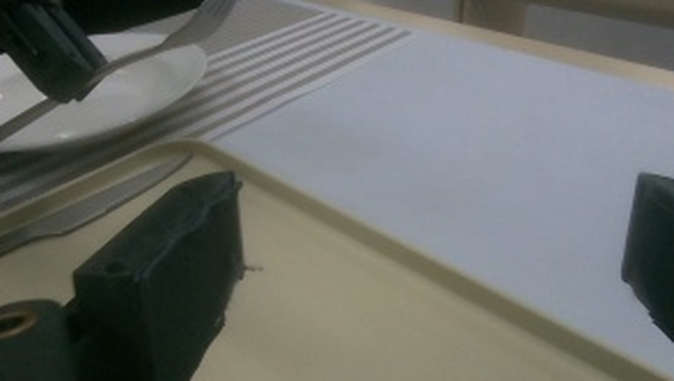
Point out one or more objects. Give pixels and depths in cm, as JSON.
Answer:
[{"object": "white plate", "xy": [17, 99], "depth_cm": 44.2}, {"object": "serrated knife", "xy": [74, 216], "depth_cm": 32.0}]

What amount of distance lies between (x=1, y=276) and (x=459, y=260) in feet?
0.811

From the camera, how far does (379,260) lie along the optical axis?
27.1cm

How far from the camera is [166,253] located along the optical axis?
7.1cm

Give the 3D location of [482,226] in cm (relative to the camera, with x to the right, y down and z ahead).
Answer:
(8.7, 2.1, 29.1)

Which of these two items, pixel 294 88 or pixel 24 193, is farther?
pixel 294 88

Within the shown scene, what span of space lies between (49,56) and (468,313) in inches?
8.78

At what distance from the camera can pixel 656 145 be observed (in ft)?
1.121

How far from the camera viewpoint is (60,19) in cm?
23.8

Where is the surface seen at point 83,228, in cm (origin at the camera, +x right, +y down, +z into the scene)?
(-15.0, 2.2, 31.5)

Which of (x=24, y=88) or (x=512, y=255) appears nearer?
(x=512, y=255)

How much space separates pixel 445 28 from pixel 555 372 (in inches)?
18.19

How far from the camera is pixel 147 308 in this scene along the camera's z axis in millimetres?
68

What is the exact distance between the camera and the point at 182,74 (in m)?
0.435

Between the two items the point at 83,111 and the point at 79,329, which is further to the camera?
the point at 83,111

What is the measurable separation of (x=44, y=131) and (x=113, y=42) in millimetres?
124

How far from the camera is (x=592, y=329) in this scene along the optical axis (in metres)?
0.227

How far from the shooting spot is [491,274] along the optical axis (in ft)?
0.854
